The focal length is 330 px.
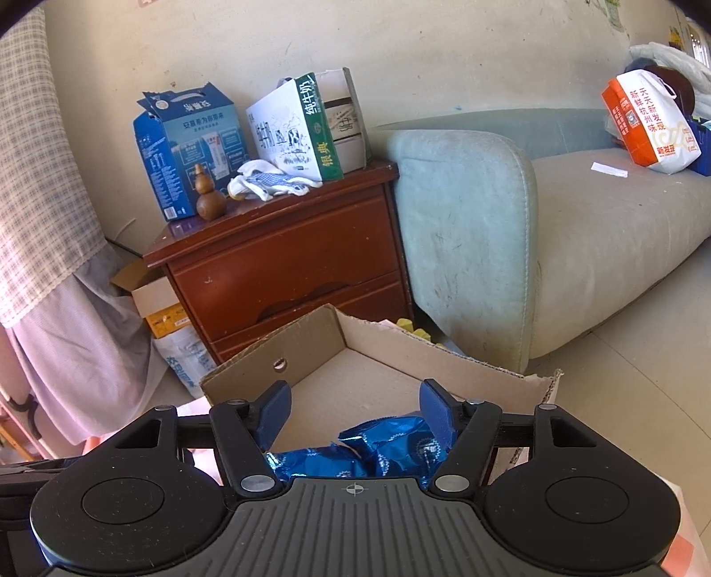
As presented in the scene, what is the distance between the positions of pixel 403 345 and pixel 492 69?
1.115 m

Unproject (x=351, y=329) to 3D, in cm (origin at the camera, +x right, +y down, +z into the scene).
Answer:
(-0.6, 2.9, 41.9)

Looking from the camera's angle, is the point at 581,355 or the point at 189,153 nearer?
the point at 189,153

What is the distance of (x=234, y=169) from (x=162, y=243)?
305 mm

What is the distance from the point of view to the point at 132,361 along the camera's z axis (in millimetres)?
647

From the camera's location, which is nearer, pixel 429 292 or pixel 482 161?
pixel 482 161

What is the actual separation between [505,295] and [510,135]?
0.861 metres

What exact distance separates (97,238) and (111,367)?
31.0cm

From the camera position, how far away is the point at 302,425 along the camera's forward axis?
1.118ft

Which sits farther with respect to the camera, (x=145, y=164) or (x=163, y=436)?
(x=145, y=164)

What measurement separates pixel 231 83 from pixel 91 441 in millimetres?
908

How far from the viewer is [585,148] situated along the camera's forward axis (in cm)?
100.5

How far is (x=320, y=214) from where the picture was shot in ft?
1.918

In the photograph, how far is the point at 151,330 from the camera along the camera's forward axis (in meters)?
0.724

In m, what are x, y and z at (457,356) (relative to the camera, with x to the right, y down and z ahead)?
(0.095, 0.046, 0.298)

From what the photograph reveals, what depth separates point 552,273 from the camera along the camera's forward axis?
17.05 inches

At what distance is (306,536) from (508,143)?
0.419m

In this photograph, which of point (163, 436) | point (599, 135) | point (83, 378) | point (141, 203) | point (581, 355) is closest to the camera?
point (163, 436)

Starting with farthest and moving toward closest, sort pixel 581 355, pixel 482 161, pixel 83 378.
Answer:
pixel 581 355 → pixel 83 378 → pixel 482 161

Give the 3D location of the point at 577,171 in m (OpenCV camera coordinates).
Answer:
(0.652, -0.402, 0.762)

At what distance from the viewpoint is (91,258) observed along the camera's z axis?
0.576 metres

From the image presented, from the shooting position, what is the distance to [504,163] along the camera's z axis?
0.332 metres

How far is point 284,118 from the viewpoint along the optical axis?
0.556 metres
